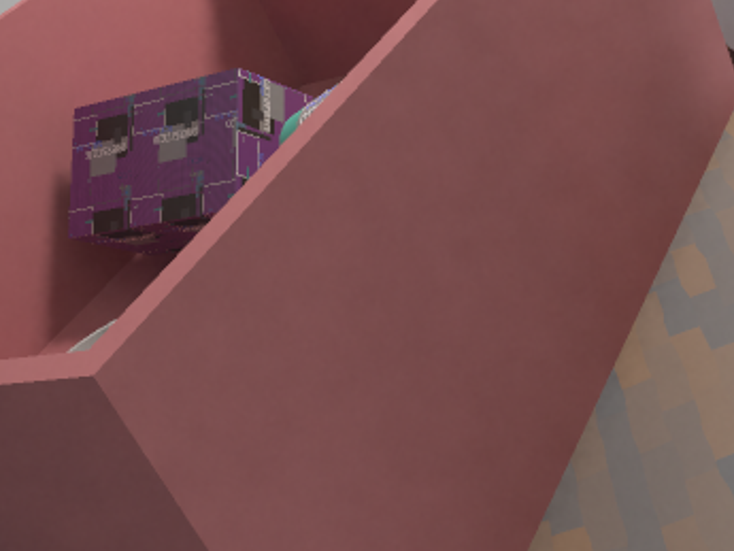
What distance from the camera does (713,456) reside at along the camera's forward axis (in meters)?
0.453

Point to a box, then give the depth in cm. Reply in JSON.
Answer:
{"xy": [171, 158], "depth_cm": 75.4}

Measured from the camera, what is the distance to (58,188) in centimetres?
81.5

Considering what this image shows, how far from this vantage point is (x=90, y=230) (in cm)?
78.5

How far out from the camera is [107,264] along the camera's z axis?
2.754ft

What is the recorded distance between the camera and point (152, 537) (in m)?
0.341

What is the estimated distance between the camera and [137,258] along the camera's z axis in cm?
85.3

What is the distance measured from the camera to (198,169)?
2.425ft
